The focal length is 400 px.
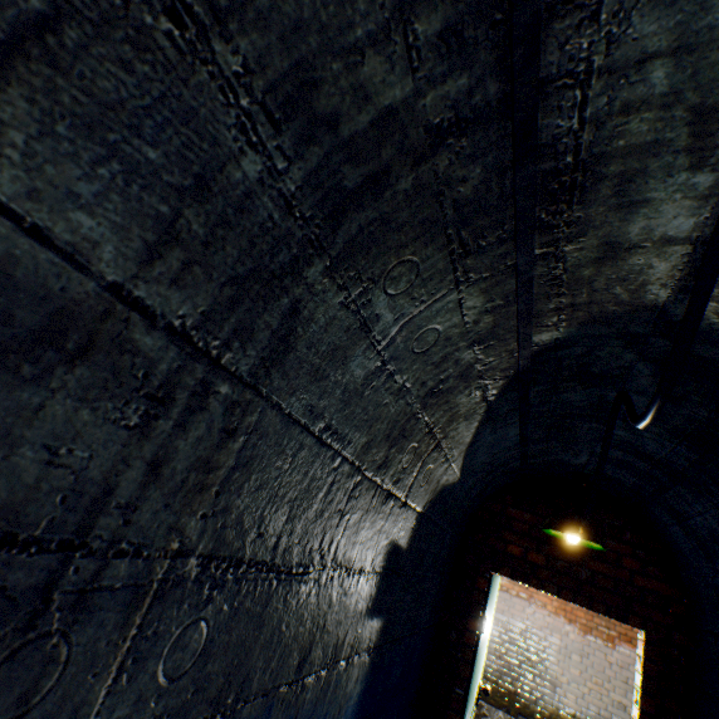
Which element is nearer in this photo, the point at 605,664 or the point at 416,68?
the point at 416,68

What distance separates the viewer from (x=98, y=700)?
66 centimetres

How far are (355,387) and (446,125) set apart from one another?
0.71 m

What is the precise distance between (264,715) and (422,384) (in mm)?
1119

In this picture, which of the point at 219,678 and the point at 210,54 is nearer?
the point at 210,54

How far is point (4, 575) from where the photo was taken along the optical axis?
1.68ft

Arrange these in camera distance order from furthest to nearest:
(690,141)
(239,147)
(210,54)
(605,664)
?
(605,664) → (690,141) → (239,147) → (210,54)

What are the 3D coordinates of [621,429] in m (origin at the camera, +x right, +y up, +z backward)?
(1.49, -0.40, -2.32)

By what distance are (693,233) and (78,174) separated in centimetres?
138

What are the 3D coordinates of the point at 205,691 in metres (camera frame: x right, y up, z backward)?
(-0.34, -0.74, -0.90)

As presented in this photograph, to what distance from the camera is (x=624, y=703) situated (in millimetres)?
6277

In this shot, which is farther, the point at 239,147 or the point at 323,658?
the point at 323,658

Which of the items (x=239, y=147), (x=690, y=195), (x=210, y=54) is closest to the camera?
(x=210, y=54)

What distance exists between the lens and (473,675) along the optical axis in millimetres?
3309

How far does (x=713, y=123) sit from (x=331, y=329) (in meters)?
0.92

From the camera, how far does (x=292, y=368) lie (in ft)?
3.06

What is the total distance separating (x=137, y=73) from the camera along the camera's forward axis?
491mm

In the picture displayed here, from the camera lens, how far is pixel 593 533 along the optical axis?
2.96 meters

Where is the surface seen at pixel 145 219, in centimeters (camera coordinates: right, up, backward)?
(-30, 20, -56)

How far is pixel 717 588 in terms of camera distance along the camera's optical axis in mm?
2550

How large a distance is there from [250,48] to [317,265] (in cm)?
39

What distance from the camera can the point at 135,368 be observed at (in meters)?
0.61

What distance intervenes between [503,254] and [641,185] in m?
0.35
